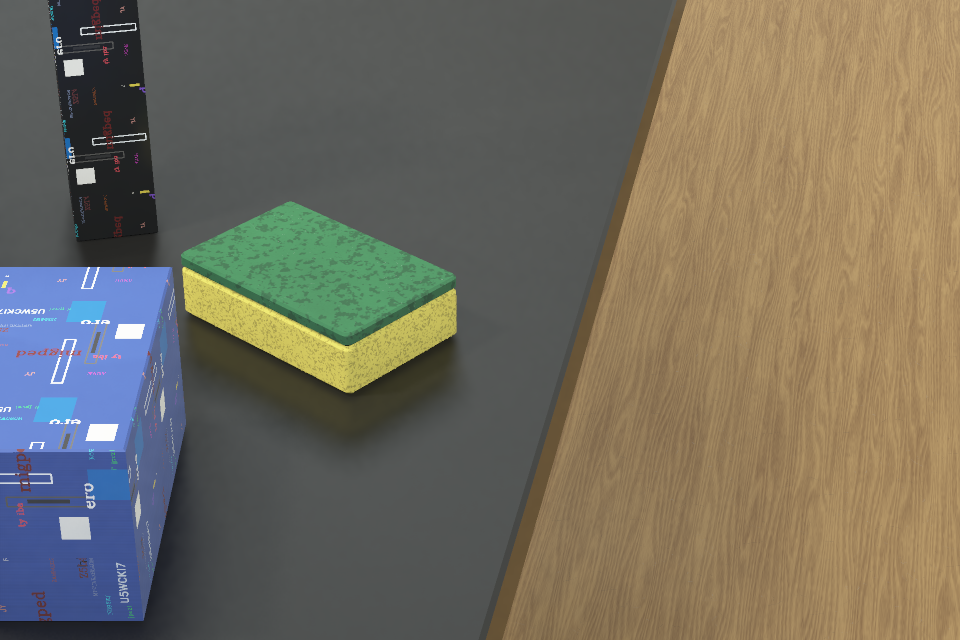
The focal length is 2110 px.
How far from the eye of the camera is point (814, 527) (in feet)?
6.08

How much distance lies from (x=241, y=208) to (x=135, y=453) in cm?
29.8

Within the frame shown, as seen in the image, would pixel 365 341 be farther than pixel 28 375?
Yes

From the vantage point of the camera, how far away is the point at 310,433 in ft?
2.74

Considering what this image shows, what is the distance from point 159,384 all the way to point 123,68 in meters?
0.21

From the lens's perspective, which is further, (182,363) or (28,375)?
(182,363)

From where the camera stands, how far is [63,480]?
2.309ft

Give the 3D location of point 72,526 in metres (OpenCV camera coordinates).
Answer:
(-0.138, 0.070, 0.714)

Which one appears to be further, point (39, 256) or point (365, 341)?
point (39, 256)

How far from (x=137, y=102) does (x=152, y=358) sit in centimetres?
22.1

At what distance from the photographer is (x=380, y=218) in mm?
991

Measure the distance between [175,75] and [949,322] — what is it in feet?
3.98

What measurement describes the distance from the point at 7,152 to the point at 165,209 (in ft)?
0.35

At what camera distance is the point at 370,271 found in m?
0.89

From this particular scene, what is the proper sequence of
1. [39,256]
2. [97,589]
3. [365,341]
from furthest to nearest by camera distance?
[39,256] > [365,341] > [97,589]

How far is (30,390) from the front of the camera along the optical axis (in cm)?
72.9

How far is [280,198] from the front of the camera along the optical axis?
1008 millimetres

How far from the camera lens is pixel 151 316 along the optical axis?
77.2 cm

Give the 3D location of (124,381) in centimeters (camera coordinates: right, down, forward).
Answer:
(-12.4, 2.1, 73.4)

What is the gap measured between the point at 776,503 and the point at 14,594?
1.23m

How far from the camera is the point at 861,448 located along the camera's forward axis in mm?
1957

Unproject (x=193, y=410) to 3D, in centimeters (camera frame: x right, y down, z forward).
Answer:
(-11.6, 3.7, 85.0)

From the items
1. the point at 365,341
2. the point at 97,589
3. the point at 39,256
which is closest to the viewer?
the point at 97,589
